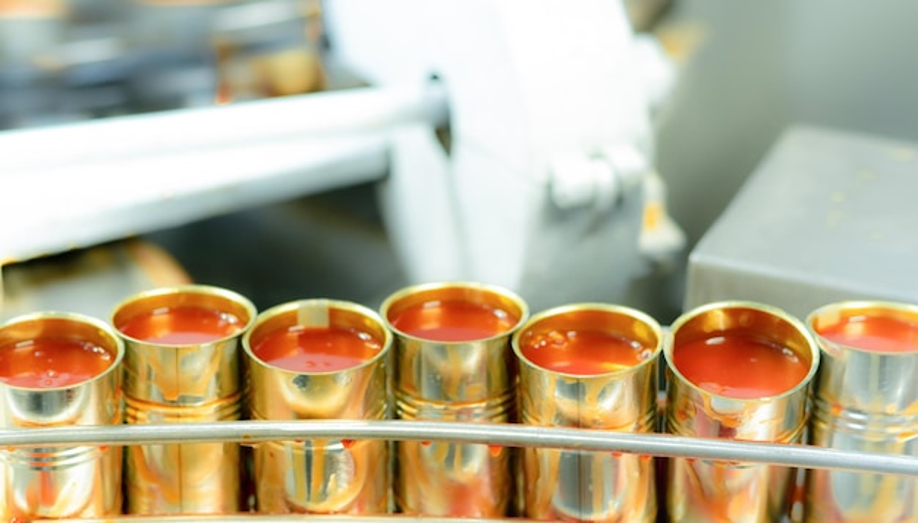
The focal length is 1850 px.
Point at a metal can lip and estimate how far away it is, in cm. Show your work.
Pixel: (751, 308)
Edges: (666, 334), (819, 350)
Size in the image = sqrt((819 - 666)**2 + (350 - 334)**2) = 154 px
Physical size ~ 5.8 cm
Distance = focal length * physical size / size in the image = 1850 * 5.8 / 154 = 69.7 cm
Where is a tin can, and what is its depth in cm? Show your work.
Pixel: (455, 390)
Edges: (455, 282), (455, 516)
Size in the image = 516 - 282 = 234 px
Physical size ~ 8.7 cm
Distance = focal length * physical size / size in the image = 1850 * 8.7 / 234 = 68.8 cm
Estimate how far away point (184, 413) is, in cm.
68.0
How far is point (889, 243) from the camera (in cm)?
81.5
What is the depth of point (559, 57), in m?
0.89
